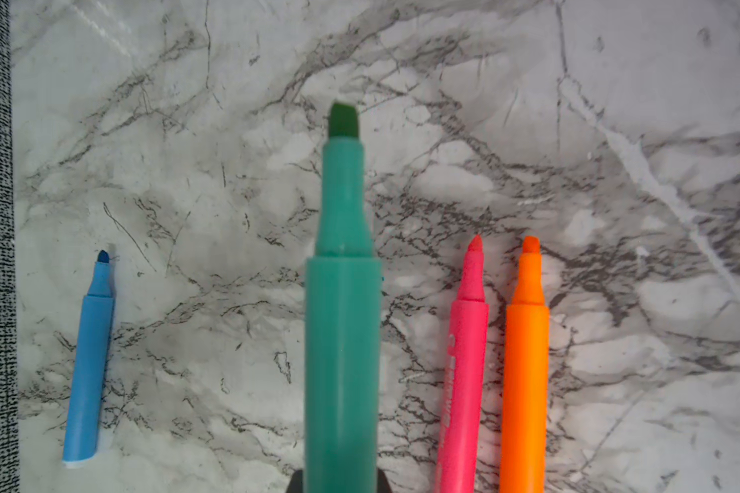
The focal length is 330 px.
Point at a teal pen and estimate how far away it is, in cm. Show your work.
Pixel: (343, 269)
Edge pixels: (305, 345), (379, 347)
Size in pixels = √((379 − 305)² + (347 − 345)²) = 74 px
True size ≈ 1.5 cm
Depth = focal length × true size ÷ size in pixels = 330 × 1.5 ÷ 74 = 6.7 cm
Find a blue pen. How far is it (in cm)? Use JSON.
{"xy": [99, 300], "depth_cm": 20.1}
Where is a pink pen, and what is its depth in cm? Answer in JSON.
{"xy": [469, 308], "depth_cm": 13.7}
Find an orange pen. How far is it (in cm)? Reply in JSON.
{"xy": [526, 335], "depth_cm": 13.0}
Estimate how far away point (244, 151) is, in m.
0.185
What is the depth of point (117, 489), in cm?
20.6
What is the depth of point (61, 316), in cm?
22.5
